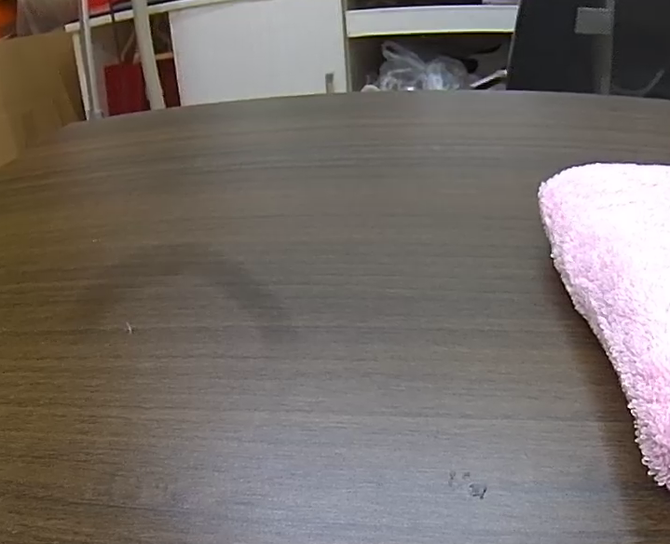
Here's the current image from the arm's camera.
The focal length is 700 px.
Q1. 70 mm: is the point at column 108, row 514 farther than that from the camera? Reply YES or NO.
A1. YES.

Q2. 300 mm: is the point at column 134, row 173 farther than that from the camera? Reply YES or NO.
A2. YES.

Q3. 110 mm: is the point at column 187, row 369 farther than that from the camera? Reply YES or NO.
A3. YES.

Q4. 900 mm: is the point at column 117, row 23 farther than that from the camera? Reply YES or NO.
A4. YES.

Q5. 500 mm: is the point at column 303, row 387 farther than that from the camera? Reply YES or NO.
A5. NO.

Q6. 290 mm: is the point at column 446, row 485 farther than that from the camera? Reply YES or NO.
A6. NO.

